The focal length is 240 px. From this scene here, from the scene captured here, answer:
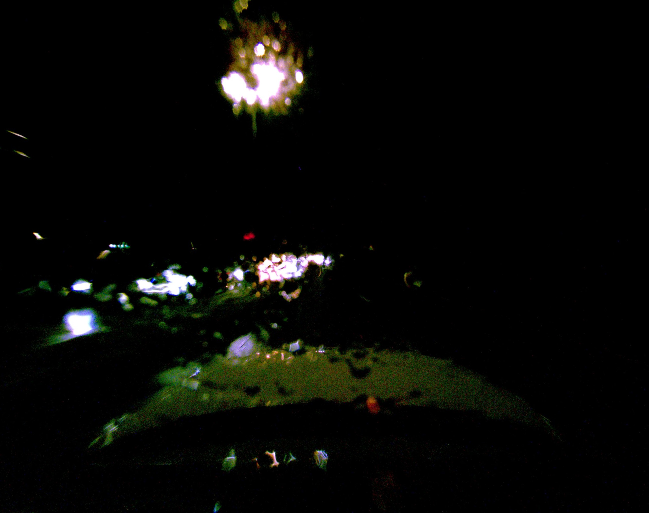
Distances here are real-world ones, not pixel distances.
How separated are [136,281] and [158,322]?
433 centimetres

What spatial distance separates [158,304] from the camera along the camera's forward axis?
893 cm

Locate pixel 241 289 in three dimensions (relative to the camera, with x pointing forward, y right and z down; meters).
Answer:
(11.66, -4.19, 1.64)

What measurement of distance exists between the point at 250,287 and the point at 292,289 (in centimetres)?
231

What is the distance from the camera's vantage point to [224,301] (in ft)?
27.1

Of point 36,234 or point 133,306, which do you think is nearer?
point 133,306

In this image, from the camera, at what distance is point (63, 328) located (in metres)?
5.71

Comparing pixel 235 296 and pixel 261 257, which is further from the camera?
pixel 261 257

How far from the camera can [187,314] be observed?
6083mm

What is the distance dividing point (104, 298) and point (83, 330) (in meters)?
5.21

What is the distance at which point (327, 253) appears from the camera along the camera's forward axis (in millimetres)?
67381

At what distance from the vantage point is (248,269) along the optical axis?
16323mm

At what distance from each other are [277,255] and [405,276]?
32.4 feet

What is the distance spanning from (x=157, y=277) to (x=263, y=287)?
15.7ft

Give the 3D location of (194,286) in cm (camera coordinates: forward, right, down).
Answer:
(966, -536, 122)

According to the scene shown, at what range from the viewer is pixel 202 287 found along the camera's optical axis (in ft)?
34.1

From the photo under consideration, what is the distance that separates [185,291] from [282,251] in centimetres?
403

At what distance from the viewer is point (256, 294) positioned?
9986 mm

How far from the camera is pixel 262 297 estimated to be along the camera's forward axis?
9053 millimetres

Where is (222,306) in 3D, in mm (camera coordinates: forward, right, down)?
(7327, -3198, 1523)
